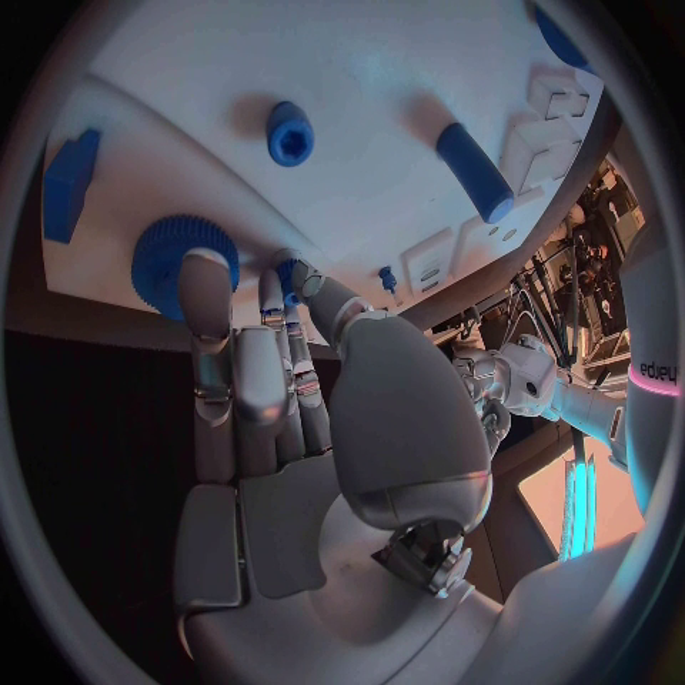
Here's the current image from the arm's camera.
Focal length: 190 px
From where the picture was taken, the spot at (294, 261) is about 0.117 m away.
The estimated depth of the spot at (199, 240) from the camera is 0.074 m.
Comparing the spot at (444, 291) with the spot at (348, 199), the object at greater depth is the spot at (444, 291).
The spot at (321, 230) and the spot at (290, 183) differ in depth, and the closer of them is the spot at (290, 183).
The z-distance from the camera to the spot at (213, 239) is 0.079 m.
